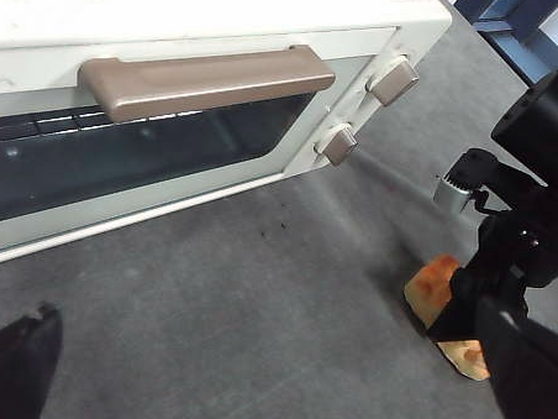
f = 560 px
- Between the surface at (127,216) and the surface at (85,53), how far is it? (in inches) Roughly is fine. Digits only.
= 7
- The surface at (214,79) is how far from the camera? (in inches) Roughly is fine. Digits only.
= 10
- Need the closer of the surface at (127,397) and the surface at (378,147) to the camera.
= surface at (127,397)
- For the surface at (127,216) and the surface at (85,53), which is farther from the camera?
= surface at (127,216)
- Is the surface at (282,338) more than 7 inches from where the picture was taken? (Y/N)
= Y
- Using depth, how far is the surface at (378,147) from the surface at (282,338)? (in inches) Roughly is fine. Digits only.
= 11
- If I'm looking through this camera, how far away is the surface at (383,63)? (in inches) Roughly is fine. Digits only.
= 15
- Tell me the distance between the surface at (127,397) and the surface at (383,63). (in inches) Roughly is fine. Digits only.
= 11
